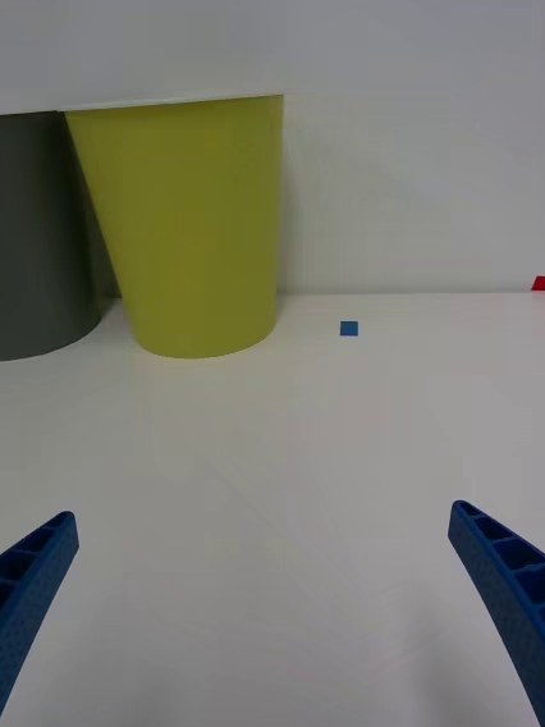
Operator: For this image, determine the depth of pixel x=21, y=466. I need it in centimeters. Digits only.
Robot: 36.0
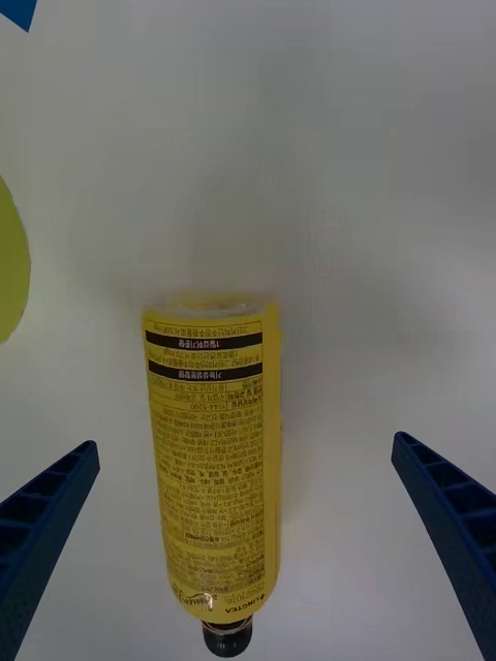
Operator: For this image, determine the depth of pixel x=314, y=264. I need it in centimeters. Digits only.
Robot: 19.4
